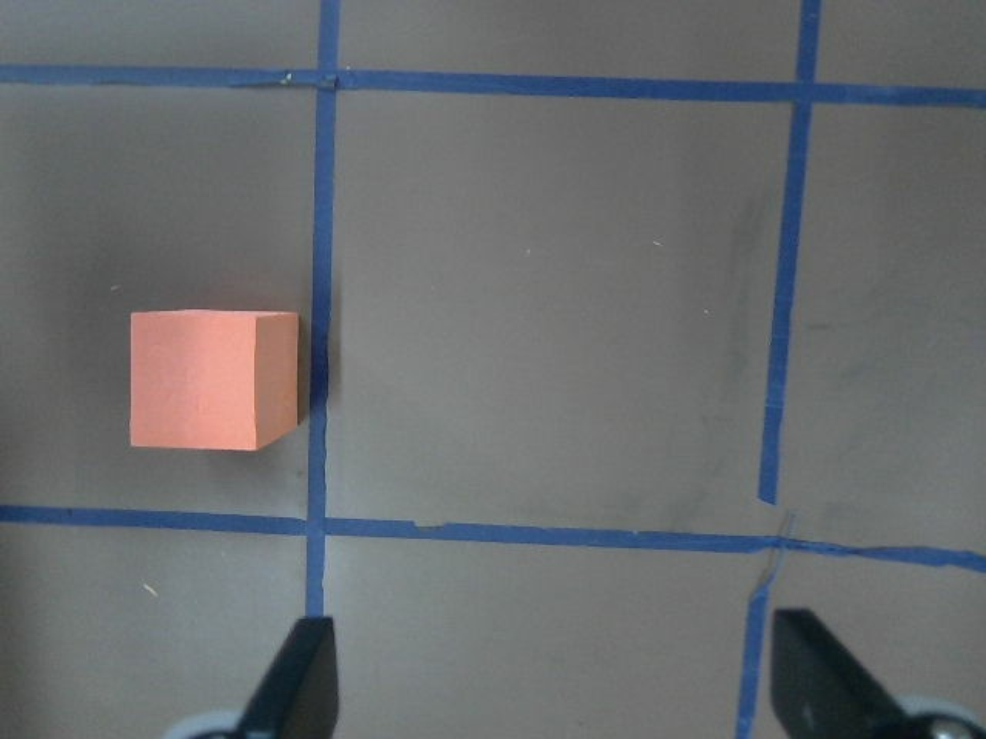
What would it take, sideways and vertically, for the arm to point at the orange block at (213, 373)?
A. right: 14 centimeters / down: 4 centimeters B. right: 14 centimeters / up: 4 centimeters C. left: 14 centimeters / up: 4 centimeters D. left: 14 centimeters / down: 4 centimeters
C.

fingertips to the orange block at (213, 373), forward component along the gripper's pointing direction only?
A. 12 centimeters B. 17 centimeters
B.

